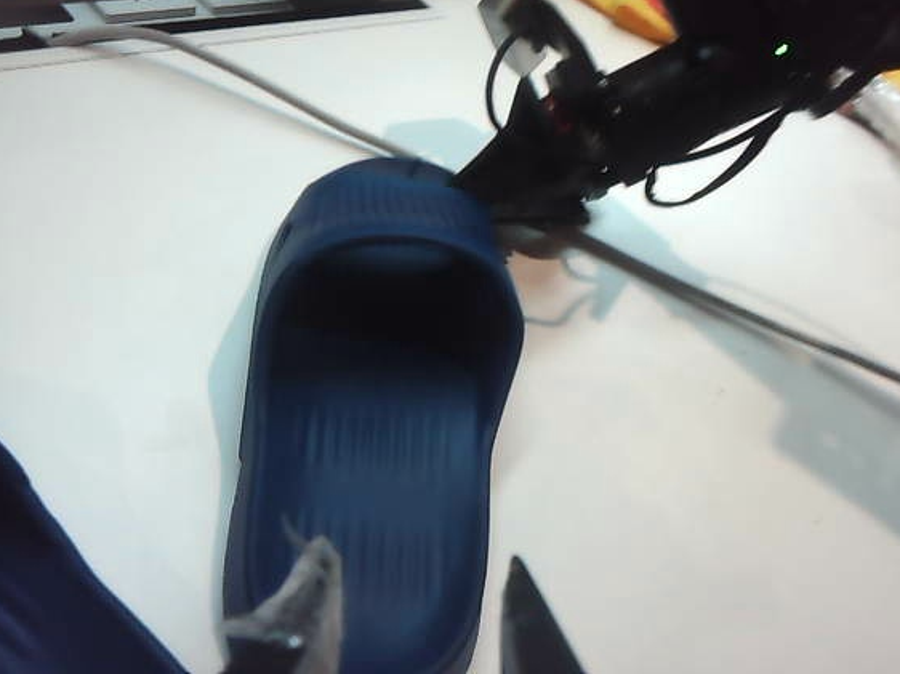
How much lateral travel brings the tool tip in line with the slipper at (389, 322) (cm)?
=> 3.8 centimetres to the left
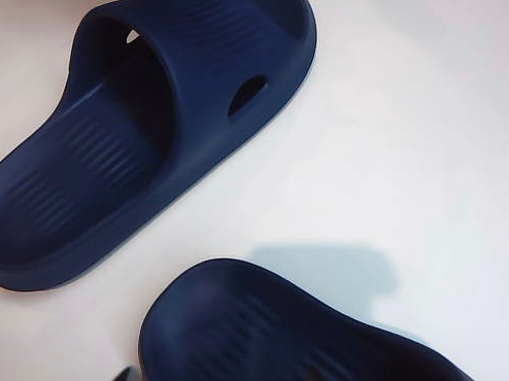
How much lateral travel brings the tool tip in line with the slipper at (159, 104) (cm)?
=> 6.8 centimetres to the left
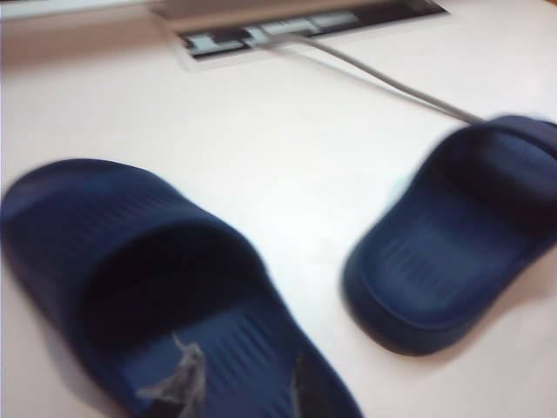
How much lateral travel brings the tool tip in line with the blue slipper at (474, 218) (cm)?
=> 14.5 centimetres to the right
